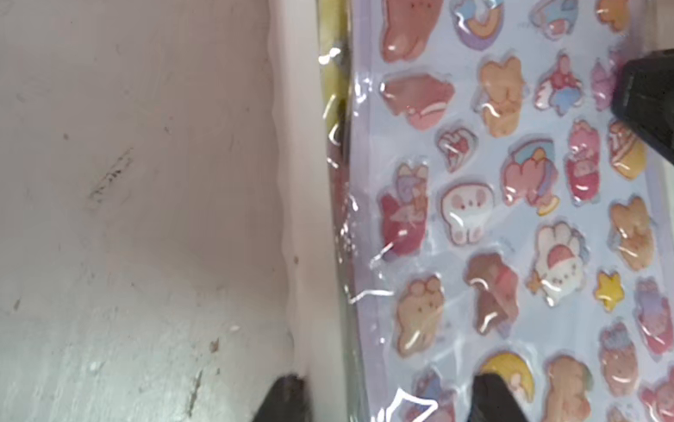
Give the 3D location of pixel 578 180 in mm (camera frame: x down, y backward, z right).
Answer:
(-7, -140, 60)

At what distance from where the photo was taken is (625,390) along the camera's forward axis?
14.9 centimetres

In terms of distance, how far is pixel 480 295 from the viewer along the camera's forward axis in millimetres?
131

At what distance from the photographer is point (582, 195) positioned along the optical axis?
0.461 feet

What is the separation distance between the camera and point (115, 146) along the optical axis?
14.3cm

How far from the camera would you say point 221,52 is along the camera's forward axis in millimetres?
146

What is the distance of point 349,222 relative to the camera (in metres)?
0.116

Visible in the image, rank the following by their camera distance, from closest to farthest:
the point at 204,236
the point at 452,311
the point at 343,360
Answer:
the point at 343,360, the point at 452,311, the point at 204,236

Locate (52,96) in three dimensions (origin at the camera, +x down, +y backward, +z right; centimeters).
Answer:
(-2.6, -13.7, -6.5)

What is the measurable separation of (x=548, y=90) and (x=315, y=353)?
76mm

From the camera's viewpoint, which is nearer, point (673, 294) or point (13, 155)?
point (13, 155)

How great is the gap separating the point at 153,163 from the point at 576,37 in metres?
0.106

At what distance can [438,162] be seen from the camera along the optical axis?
121 millimetres

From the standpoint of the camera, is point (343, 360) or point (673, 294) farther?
point (673, 294)

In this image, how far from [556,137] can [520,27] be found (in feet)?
0.091

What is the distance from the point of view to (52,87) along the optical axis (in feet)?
0.447

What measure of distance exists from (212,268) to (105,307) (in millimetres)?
25

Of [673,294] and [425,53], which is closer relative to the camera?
[425,53]

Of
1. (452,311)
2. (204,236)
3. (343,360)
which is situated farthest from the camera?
(204,236)

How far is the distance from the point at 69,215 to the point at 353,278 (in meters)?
0.070

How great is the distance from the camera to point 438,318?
128 mm

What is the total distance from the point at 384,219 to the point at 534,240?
40mm

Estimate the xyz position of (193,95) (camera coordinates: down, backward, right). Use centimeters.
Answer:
(-2.8, -14.6, -3.6)
